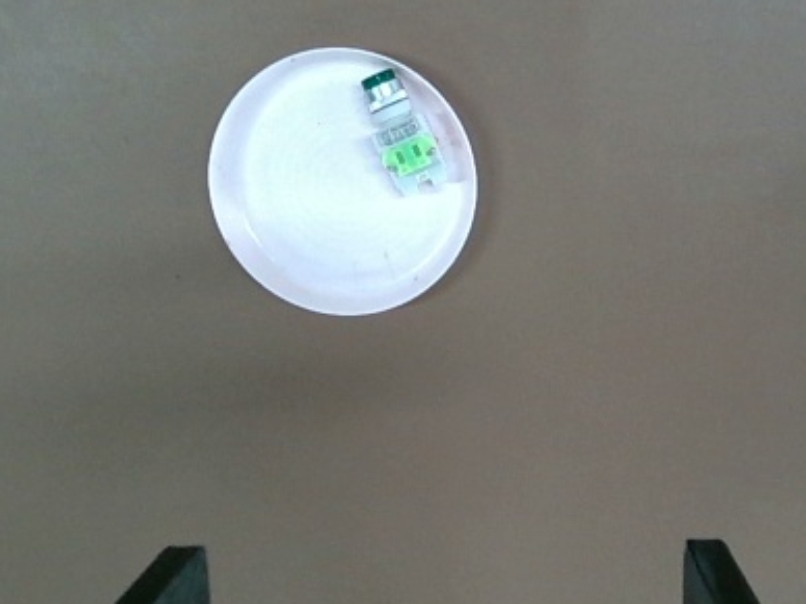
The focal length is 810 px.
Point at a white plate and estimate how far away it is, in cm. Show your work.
Position in the image: (314, 216)
Edges: (246, 85), (439, 277)
Size in pixels = √((439 − 246)² + (277 − 85)²) = 272 px
Actual size ≈ 18.6 cm
Depth = focal length × actual size / size in pixels = 810 × 18.6 / 272 = 55.4 cm
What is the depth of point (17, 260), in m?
0.588
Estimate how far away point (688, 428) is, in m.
0.605
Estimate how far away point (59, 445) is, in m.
0.619
